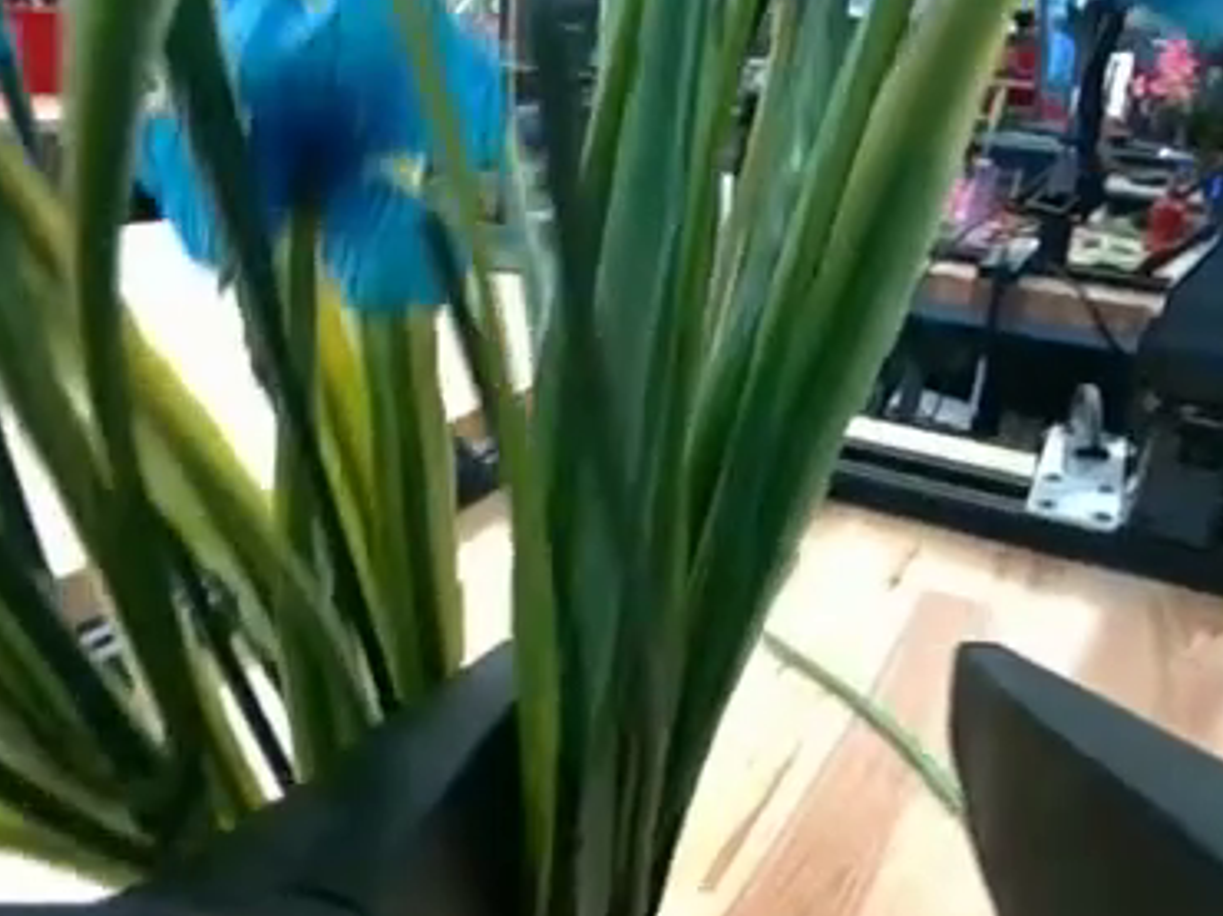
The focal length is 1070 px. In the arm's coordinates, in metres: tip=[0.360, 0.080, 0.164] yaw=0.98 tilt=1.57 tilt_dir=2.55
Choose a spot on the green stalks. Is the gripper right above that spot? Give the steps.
Green stalks: at (629, 537)
Going straight down, the gripper lands: below the picture
Offset right in the picture ≈ -0.015 m
Offset up in the picture ≈ -0.017 m (measured parallel to the ground, though from here the point appears above the landing spot)
Picture right, in the arm's axes = (cos(yaw), sin(yaw)) = (cos(0.98), sin(0.98)) = (0.557, 0.830)
Picture up, in the arm's axes = (-sin(yaw), cos(yaw)) = (-0.830, 0.557)
Move = offset right × picture right + offset up × picture up = -0.015 × (0.557, 0.830) + (-0.017) × (-0.830, 0.557) = (0.006, -0.022) m
Target = tip + move = (0.360, 0.080) + (0.006, -0.022) = (0.366, 0.058) m
Length of the move = √(0.006² + (-0.022)²) = 0.023 m
Lined up (within 0.02 m)? 0.023 ≥ 0.02, so no
